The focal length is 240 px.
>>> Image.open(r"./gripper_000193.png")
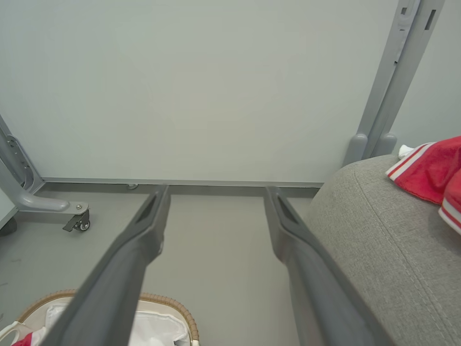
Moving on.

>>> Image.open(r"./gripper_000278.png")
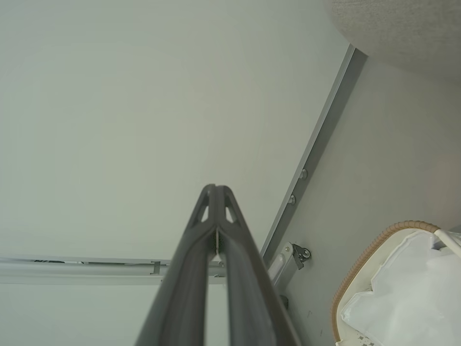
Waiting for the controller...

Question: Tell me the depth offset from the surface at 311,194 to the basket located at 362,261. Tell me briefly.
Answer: Something like -0.388 meters.

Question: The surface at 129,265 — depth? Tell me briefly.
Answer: It's roughly 0.817 meters from the lens.

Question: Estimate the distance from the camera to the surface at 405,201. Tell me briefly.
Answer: Roughly 0.513 meters.

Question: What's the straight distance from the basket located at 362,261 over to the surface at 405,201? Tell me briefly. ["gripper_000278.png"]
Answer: About 0.186 meters, straight-line.

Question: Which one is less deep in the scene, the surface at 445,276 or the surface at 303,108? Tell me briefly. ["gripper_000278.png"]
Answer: It looks like the surface at 445,276 is nearer.

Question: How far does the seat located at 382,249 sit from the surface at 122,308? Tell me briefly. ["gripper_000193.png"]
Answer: About 0.268 meters apart.

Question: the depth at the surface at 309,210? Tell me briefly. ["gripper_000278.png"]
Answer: It's about 0.814 meters away.

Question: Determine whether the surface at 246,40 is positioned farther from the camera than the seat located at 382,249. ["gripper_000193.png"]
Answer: Yes.

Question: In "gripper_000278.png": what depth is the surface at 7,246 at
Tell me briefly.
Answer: Depth: 0.680 meters.

